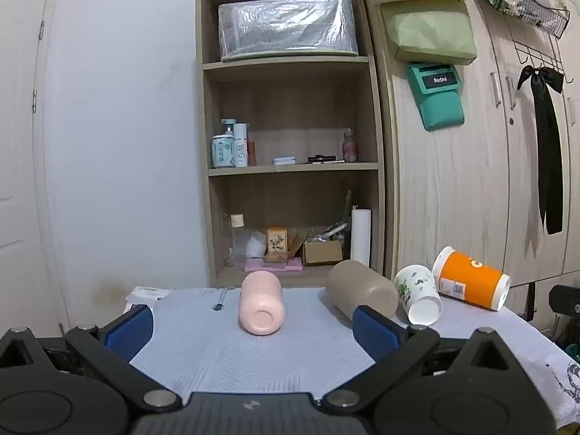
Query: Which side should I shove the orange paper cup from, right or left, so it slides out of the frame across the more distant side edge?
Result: Right
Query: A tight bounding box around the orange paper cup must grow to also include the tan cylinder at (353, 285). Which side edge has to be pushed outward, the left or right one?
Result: Left
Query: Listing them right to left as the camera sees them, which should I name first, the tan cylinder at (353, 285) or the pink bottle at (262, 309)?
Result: The tan cylinder
